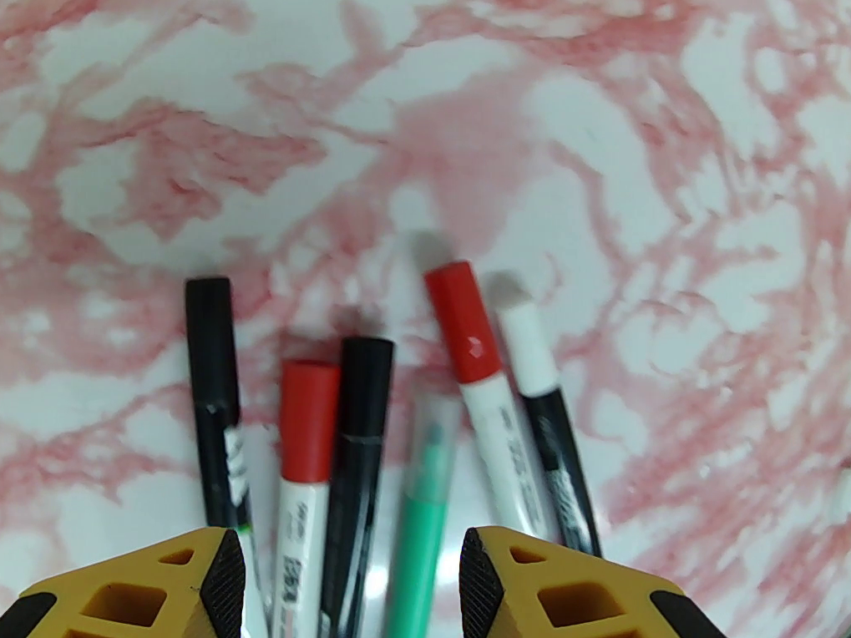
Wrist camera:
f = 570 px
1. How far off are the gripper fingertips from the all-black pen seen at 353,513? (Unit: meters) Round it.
0.08 m
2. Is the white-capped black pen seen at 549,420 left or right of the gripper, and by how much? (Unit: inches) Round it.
3 in right
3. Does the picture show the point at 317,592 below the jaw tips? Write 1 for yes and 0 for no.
1
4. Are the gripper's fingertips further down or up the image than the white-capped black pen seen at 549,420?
down
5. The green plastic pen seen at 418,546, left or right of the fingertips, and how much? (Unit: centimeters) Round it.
3 cm right
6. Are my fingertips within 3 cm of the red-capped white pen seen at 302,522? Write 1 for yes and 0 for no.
0
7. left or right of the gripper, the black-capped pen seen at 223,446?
left
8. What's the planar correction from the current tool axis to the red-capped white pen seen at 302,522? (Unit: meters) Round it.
0.01 m left, 0.06 m down
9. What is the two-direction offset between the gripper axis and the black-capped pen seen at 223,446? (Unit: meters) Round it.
0.03 m left, 0.04 m down
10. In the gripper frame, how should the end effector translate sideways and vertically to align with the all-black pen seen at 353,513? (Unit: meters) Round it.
0.01 m right, 0.06 m down
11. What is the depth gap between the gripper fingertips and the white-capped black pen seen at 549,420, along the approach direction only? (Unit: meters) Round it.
0.07 m
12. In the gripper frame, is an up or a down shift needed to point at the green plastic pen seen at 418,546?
down
